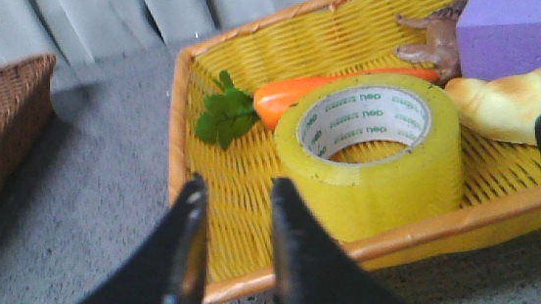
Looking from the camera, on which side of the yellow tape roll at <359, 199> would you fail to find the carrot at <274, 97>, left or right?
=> right
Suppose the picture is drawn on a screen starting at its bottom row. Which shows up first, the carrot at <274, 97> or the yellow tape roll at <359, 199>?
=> the yellow tape roll
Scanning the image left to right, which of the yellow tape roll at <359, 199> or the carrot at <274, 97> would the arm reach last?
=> the yellow tape roll
